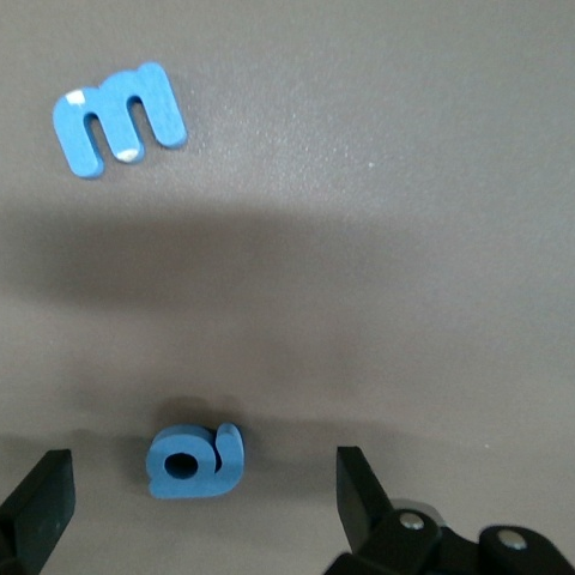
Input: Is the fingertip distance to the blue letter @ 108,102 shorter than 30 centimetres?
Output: Yes
